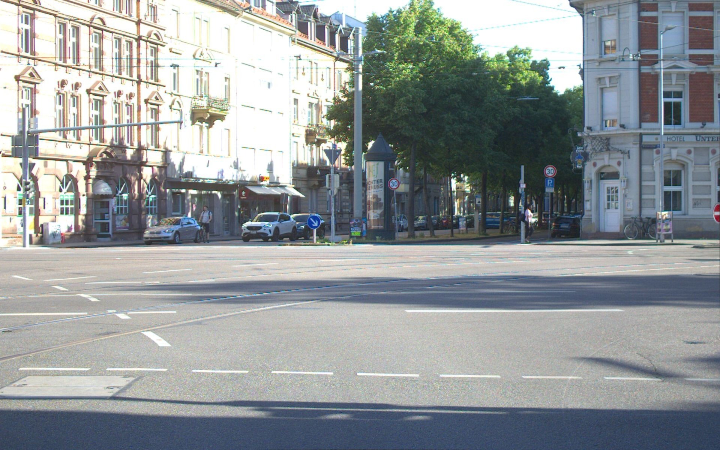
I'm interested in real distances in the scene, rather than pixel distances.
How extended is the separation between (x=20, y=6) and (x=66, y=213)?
10.5 m

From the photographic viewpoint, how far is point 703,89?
57.5m

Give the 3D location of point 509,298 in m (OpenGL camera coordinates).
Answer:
(2.29, -1.16, -19.32)

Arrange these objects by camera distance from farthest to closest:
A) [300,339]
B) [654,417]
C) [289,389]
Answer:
[300,339] → [289,389] → [654,417]

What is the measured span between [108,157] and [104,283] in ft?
151

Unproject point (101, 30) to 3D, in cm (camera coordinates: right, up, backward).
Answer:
(-1355, 995, -6794)

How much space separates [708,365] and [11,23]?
5191 cm

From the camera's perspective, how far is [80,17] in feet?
215

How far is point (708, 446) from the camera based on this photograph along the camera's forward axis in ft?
26.4

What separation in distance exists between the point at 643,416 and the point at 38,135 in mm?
51977

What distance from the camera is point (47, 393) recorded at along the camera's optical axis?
31.2ft

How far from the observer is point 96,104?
222ft

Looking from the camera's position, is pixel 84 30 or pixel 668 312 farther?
pixel 84 30

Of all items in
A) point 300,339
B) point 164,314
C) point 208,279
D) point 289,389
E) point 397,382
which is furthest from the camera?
point 208,279

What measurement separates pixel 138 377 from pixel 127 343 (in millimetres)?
2448

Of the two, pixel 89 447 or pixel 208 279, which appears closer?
pixel 89 447

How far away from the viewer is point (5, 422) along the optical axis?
828 centimetres

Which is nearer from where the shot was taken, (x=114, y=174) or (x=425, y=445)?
(x=425, y=445)

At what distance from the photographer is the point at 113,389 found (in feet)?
32.2

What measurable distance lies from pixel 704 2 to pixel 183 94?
32.9 meters

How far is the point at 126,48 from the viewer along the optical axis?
233 ft

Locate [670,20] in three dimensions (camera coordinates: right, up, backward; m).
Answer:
(13.98, 8.89, -57.41)

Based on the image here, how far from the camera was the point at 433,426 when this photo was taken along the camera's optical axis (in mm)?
8611
